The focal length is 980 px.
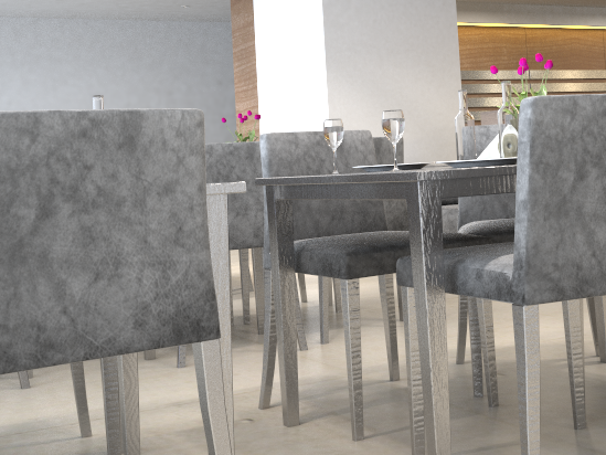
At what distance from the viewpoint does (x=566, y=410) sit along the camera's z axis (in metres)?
2.54

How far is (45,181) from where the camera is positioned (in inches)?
57.9

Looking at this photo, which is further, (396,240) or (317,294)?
(317,294)

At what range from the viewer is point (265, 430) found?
2.56m

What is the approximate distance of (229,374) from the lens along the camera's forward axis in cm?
182

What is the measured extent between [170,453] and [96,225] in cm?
104

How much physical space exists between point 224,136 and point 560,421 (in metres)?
9.67

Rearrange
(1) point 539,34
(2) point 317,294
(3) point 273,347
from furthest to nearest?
(1) point 539,34
(2) point 317,294
(3) point 273,347

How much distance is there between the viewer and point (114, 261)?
154 centimetres

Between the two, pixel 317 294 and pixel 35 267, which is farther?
pixel 317 294

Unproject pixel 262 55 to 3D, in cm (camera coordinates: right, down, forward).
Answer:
(-36, -148, 835)

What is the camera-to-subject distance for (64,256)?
4.93ft

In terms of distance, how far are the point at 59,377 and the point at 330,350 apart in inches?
36.8

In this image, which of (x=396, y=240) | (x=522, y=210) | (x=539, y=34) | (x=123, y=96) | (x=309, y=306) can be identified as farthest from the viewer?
(x=123, y=96)

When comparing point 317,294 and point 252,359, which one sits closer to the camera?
point 252,359

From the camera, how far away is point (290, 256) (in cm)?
255

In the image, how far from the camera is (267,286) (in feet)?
9.03

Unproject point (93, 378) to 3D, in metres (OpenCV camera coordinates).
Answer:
(-0.69, 0.49, 3.37)

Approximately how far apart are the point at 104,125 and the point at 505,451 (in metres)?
1.24

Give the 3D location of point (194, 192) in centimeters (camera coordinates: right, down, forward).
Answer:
(-18, -6, 160)

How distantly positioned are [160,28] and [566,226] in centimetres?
1016

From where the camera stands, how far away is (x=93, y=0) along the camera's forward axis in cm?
991

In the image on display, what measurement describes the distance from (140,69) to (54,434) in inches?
358
